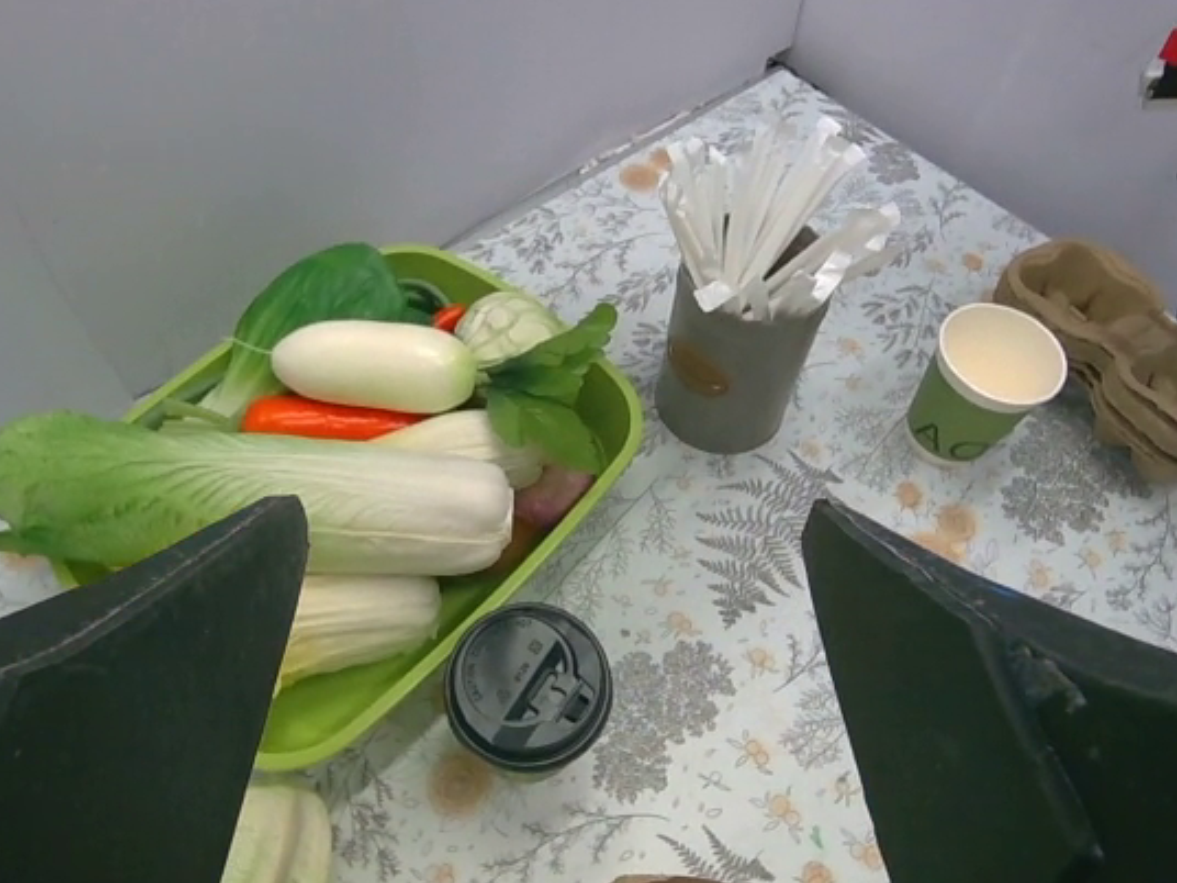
The way the lidless green cup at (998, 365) must go, vertically in the frame, to land at the green tray at (328, 710) is down.
Since the lidless green cup won't move, the green tray at (328, 710) must go to the right in the image to meet it.
The displacement taking the grey straw holder at (727, 376) to the lidless green cup at (998, 365), expressed in the camera's left/right, up/down and forward/back, is 188 millimeters to the right, 8 millimeters up and 1 millimeter back.
